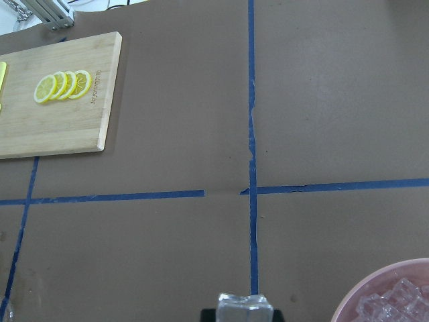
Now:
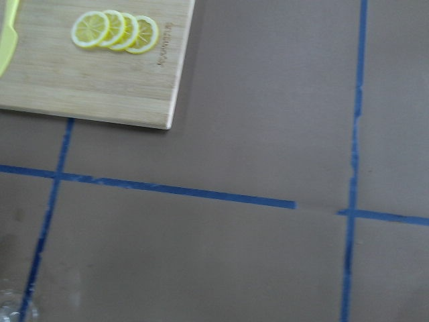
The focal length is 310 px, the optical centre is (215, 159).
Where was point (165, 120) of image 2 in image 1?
[96, 143]
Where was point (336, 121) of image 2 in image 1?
[234, 115]
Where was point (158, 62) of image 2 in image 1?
[91, 101]
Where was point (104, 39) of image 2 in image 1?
[53, 93]
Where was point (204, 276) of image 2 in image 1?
[133, 265]
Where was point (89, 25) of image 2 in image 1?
[44, 86]
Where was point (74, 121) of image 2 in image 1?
[39, 158]
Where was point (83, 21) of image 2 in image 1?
[40, 84]
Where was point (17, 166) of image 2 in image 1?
[1, 200]
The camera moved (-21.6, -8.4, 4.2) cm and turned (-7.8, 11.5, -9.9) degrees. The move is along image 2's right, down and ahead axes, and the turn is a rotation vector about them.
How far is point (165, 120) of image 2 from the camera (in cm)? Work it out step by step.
Same point in image 1: (96, 143)
Lens distortion: small
Corrected for the turn = (96, 143) rotated by (7.8, -11.5, 9.9) degrees = (23, 67)
Disparity in x = 23 − 165 = -142 px
Pixels from centre = 23 − 215 = -192 px
Depth = (focal length × move right − pixels from centre × move ahead) / disparity = (310 × (-21.6) − (-192) × 4.2) / (-142) = (-6696 − (-806.4)) / (-142) = -5889.6 / (-142) = 41.5 cm
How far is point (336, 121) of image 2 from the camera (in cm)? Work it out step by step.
Same point in image 1: (234, 115)
Lens distortion: small
Corrected for the turn = (234, 115) rotated by (7.8, -11.5, 9.9) degrees = (183, 69)
Disparity in x = 183 − 336 = -153 px
Pixels from centre = 183 − 215 = -32 px
Depth = (focal length × move right − pixels from centre × move ahead) / disparity = (310 × (-21.6) − (-32) × 4.2) / (-153) = (-6696 − (-134.4)) / (-153) = -6561.6 / (-153) = 42.9 cm
